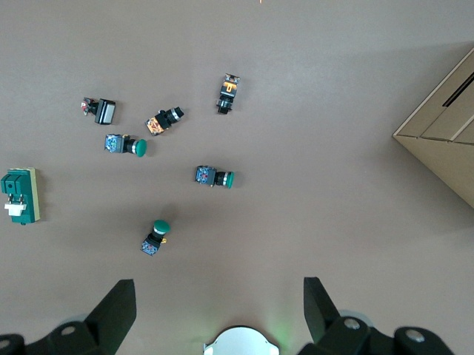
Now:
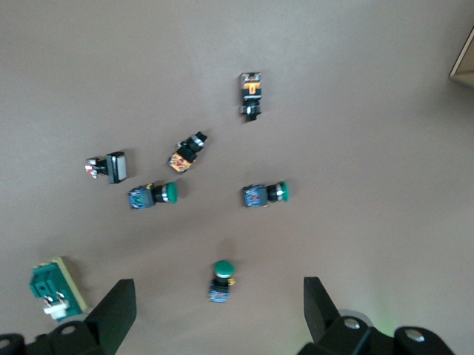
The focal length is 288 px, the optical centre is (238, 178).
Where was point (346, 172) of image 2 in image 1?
[287, 184]
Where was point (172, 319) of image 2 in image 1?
[105, 256]
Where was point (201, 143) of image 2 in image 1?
[176, 117]
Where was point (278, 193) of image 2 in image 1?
[224, 179]
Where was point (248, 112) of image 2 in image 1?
[221, 105]
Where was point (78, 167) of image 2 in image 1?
[76, 101]
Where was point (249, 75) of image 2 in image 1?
[230, 76]
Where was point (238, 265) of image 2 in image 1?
[174, 228]
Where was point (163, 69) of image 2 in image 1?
[168, 49]
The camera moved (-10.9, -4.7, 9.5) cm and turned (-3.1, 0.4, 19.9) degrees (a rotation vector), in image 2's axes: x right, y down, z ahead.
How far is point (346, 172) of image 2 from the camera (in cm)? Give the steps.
Match in image 1: (287, 184)
Lens distortion: small
Without the rotation = (287, 184) rotated by (3.1, -0.4, -19.9) degrees = (281, 152)
Shift in x = 281 - 346 = -65 px
Pixels from centre = 281 - 238 = 43 px
Depth = (focal length × move right - pixels from centre × move ahead) / shift = (288 × (-10.9) - 43 × 9.5) / (-65) = (-3139.2 - 408.5) / (-65) = -3547.7 / (-65) = 54.6 cm
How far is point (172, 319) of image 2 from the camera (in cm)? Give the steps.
Match in image 1: (105, 256)
Lens distortion: small
Without the rotation = (105, 256) rotated by (3.1, -0.4, -19.9) degrees = (136, 280)
Shift in y = 280 - 319 = -39 px
Pixels from centre = 280 - 178 = 102 px
Depth = (focal length × move down - pixels from centre × move ahead) / shift = (288 × (-4.7) - 102 × 9.5) / (-39) = (-1353.6 - 969) / (-39) = -2322.6 / (-39) = 59.6 cm
